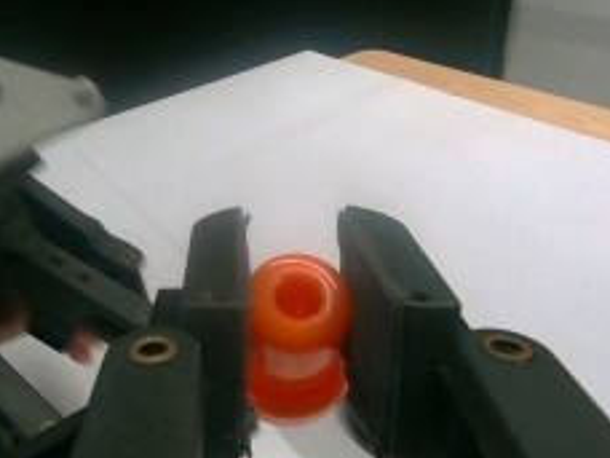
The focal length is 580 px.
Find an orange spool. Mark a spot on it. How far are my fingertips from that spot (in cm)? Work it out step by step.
Where the fingertips would meet: at (288, 258), depth: about 11.2 cm
Orange spool: at (300, 293), depth: about 9.6 cm
Ahead = object depth - fingertip depth = 9.6 - 11.2 = -1.6 cm
Right of the fingertips: about 0.1 cm
Down from the fingertips: about 0.5 cm
Straight-line distance = sqrt(ahead^2 + right^2 + down^2) = sqrt((-1.6)^2 + 0.1^2 + 0.5^2) = 1.7 cm
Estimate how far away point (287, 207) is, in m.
0.388
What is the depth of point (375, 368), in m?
0.082
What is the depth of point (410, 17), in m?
1.164
